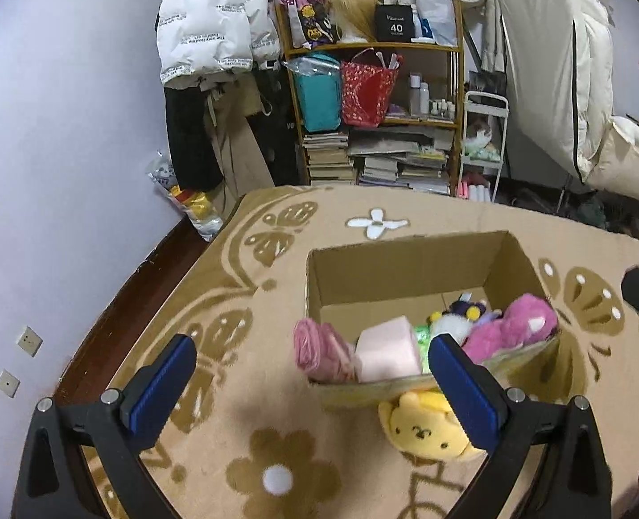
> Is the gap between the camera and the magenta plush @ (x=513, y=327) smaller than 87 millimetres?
No
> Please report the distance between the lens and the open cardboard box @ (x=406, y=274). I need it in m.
0.321 metres
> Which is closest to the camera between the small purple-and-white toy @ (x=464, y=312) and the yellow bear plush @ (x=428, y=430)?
The yellow bear plush
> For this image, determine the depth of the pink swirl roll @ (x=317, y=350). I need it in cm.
18.3 centimetres
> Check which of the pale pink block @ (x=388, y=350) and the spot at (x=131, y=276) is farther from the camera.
The spot at (x=131, y=276)
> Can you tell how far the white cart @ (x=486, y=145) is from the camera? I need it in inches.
37.3 inches
